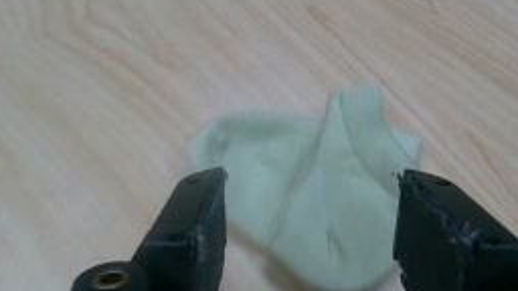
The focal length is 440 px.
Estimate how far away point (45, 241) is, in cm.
18.4
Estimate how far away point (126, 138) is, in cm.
21.0
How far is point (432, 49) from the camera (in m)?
0.24
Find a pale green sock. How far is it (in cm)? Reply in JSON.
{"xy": [312, 168], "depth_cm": 20.4}
